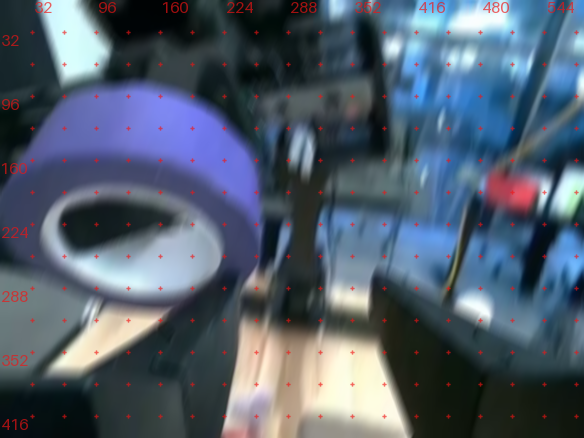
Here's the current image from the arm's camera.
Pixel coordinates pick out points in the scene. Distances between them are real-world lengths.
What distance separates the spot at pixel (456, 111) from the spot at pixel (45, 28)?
Estimated: 3.39 m.
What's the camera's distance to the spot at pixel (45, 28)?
About 2.72 m from the camera.
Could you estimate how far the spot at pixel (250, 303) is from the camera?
That's 0.80 m.
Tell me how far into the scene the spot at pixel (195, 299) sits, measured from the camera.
0.08 m, roughly.
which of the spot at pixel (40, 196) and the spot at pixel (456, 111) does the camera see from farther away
Looks like the spot at pixel (456, 111).
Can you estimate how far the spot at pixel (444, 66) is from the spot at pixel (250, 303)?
Looks like 3.38 m.
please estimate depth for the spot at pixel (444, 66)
Somewhere near 3.47 m.
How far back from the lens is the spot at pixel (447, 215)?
Estimated at 3.84 m.
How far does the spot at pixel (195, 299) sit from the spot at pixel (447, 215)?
It's about 4.05 m.
